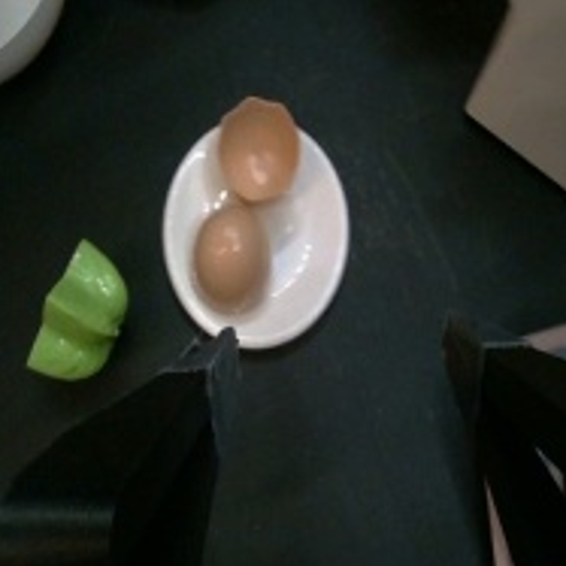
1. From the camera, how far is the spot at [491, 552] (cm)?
23 centimeters or so.
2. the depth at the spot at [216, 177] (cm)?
I'd estimate 26 centimeters.
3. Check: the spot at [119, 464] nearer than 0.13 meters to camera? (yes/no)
Yes.
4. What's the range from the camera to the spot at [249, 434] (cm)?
The spot at [249, 434] sits about 24 centimeters away.
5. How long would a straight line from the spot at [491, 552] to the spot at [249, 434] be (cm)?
They're about 13 centimeters apart.
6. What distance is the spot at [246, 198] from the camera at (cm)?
I'd say 24 centimeters.
